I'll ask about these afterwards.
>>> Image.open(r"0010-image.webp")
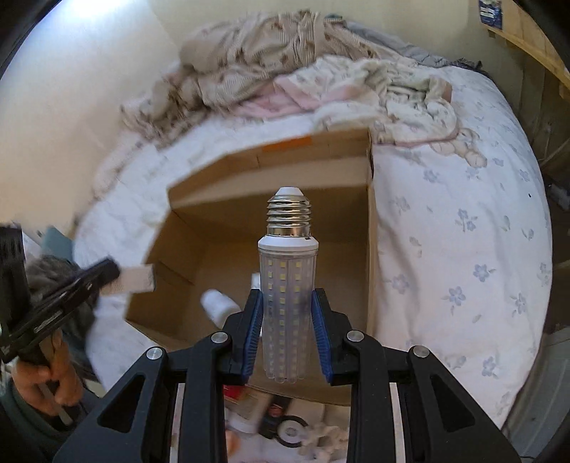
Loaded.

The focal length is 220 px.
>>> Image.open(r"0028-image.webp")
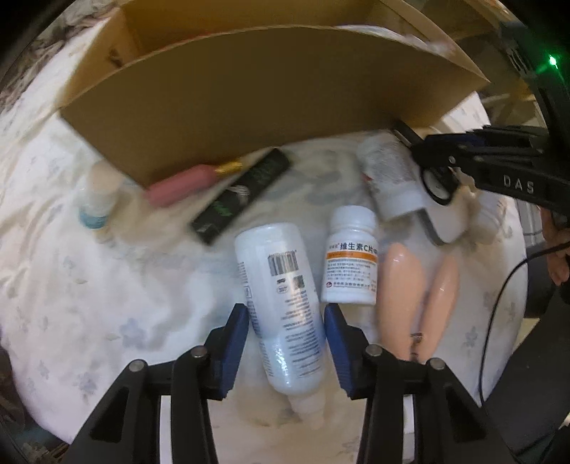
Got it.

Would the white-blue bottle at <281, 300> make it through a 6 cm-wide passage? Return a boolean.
true
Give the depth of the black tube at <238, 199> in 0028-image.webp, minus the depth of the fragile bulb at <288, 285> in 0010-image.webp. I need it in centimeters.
2.5 cm
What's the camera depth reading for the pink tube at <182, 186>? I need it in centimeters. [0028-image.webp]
13.1 cm
